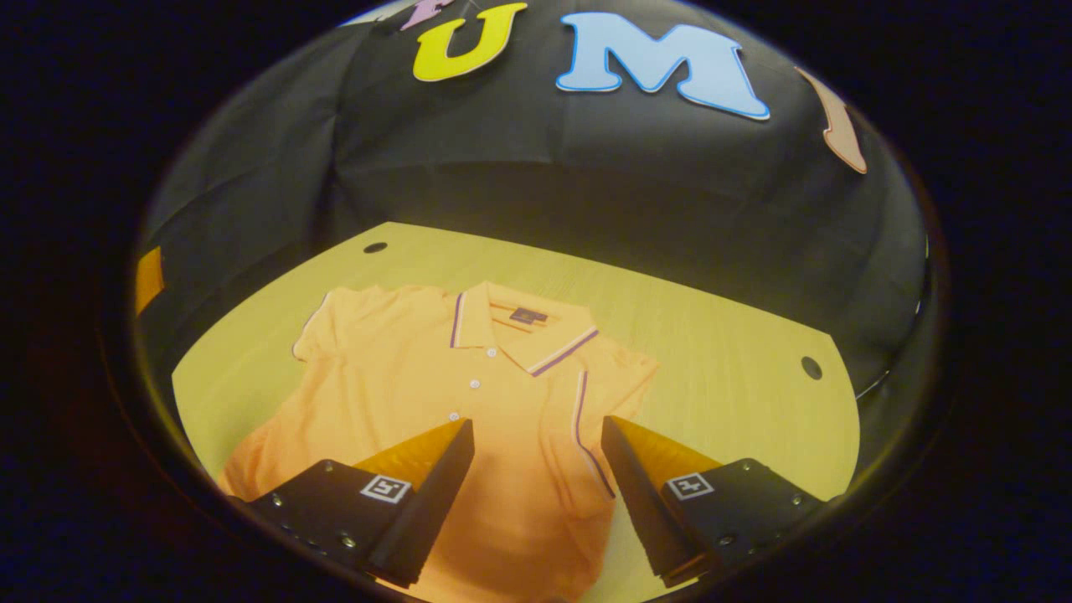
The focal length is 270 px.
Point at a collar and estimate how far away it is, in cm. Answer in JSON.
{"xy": [545, 346], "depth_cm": 26.9}
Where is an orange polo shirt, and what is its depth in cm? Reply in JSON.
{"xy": [422, 357], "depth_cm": 25.0}
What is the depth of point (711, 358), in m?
0.261
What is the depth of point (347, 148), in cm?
49.6
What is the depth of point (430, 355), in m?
0.252
